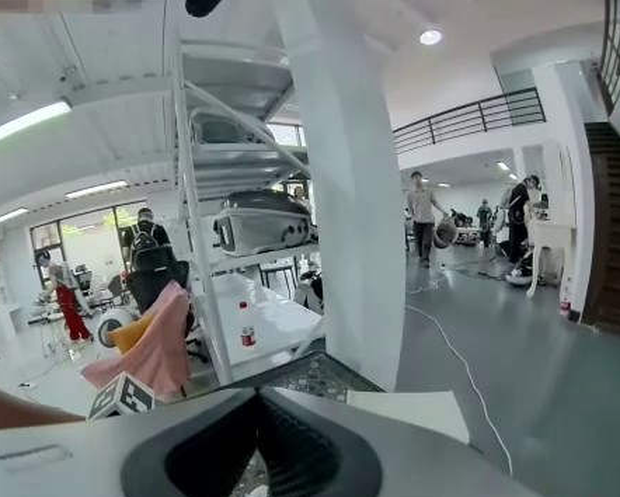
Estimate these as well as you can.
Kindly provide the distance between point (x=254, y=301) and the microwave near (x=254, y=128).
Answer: I can't see the microwave here.
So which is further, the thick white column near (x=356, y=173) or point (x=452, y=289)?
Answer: The more distant is point (x=452, y=289).
